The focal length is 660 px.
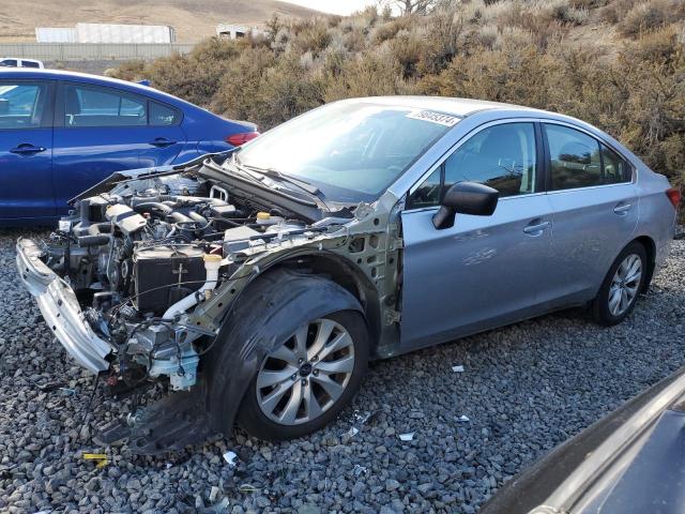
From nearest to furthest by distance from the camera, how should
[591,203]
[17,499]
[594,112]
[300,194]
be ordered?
[17,499], [300,194], [591,203], [594,112]

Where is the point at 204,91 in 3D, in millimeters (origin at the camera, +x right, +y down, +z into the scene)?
(-4217, -5070, 20188)

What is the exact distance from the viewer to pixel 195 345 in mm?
3234

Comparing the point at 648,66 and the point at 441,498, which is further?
the point at 648,66

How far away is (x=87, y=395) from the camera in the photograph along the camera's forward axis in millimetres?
3844

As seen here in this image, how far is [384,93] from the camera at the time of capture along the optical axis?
13.2 metres

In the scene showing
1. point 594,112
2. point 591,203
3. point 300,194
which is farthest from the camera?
point 594,112

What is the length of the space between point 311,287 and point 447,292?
97 cm

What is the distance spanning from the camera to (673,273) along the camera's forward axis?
260 inches

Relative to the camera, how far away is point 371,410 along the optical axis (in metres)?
3.86

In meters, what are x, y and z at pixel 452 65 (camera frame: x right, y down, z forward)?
(2.26, -3.94, 13.57)

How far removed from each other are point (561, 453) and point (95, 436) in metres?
2.26

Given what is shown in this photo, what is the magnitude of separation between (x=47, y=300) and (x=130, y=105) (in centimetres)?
375

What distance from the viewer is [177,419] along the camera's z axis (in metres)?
3.29

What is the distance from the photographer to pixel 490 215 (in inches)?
159

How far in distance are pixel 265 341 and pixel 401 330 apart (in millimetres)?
967

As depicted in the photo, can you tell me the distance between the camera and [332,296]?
3.48 metres

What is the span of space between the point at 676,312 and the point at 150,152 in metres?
5.24

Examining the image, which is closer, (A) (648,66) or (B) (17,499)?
(B) (17,499)

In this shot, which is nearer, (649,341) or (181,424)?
(181,424)

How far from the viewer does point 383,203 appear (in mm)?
3723

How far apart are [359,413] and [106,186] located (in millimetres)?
2552

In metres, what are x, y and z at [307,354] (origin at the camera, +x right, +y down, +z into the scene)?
(-0.18, 0.52, 3.47)
